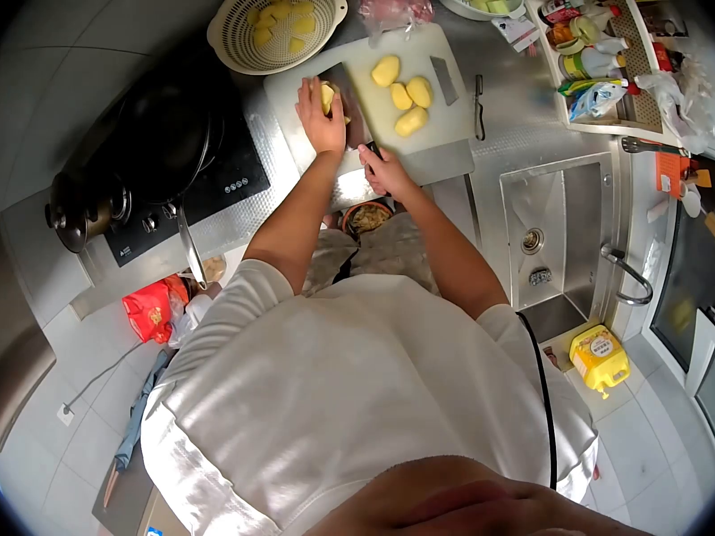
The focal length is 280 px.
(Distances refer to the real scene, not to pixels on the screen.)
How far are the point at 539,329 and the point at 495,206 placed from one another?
0.749 m

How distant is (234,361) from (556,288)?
1.168m

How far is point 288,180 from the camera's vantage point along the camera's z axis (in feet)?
1.993

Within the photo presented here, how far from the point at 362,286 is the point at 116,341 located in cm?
140.5

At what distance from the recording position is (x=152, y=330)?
1.196 meters

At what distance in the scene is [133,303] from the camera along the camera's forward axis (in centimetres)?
112.9

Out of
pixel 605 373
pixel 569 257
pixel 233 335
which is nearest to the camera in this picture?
pixel 233 335

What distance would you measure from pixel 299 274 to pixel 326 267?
25.0 centimetres

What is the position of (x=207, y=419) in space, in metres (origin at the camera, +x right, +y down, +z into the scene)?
(-0.124, 0.126, 0.178)

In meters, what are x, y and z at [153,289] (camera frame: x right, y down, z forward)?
(-1.115, 0.125, 1.204)

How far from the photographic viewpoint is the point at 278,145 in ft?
1.856

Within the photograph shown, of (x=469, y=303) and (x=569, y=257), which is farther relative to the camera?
(x=569, y=257)

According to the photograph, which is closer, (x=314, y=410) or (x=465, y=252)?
(x=314, y=410)

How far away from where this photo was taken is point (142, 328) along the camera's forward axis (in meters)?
1.154

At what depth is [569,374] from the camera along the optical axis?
82.7cm

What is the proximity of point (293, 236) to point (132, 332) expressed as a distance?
4.860 feet

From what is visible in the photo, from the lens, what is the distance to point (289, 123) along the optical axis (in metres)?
0.544

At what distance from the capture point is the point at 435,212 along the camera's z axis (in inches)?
19.05

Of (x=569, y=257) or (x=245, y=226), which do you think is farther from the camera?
(x=569, y=257)

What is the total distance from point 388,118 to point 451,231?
280 mm

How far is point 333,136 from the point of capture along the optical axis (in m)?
0.492

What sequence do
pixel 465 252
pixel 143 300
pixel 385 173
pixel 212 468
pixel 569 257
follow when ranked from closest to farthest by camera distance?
pixel 212 468
pixel 465 252
pixel 385 173
pixel 569 257
pixel 143 300

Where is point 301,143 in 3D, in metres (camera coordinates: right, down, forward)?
(-0.126, -0.281, 0.569)
